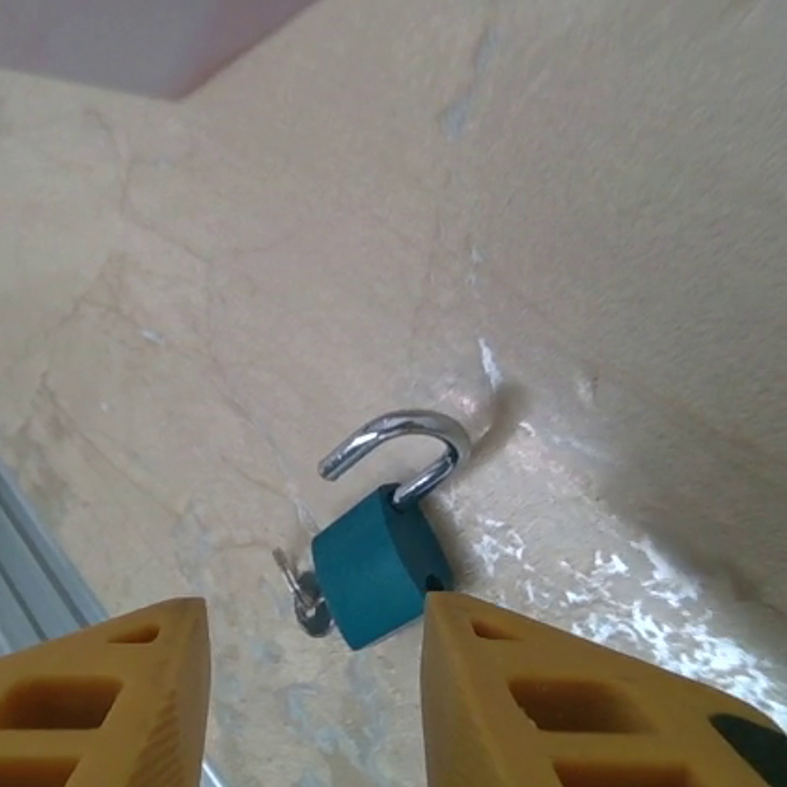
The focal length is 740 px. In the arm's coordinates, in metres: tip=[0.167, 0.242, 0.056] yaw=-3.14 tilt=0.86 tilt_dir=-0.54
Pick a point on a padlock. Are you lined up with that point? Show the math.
Padlock: pixel (379, 567)
Where the gripper would land if lowered vertically: (514, 546)
Offset right in the image ≈ -0.020 m
Offset up in the image ≈ -0.006 m
Image right, in the arm's axes = (cos(yaw), sin(yaw)) = (cos(-3.14), sin(-3.14)) = (-1.000, -0.002)
Image up, in the arm's axes = (-sin(yaw), cos(yaw)) = (0.002, -1.000)
Move = offset right · image right + offset up · image up = -0.020 · (-1.000, -0.002) + (-0.006) · (0.002, -1.000) = (0.020, 0.006) m
Target = tip + move = (0.167, 0.242) + (0.020, 0.006) = (0.187, 0.248) m
Length of the move = √(0.020² + 0.006²) = 0.021 m
Lined up (within 0.02 m)? 0.021 ≥ 0.02, so no
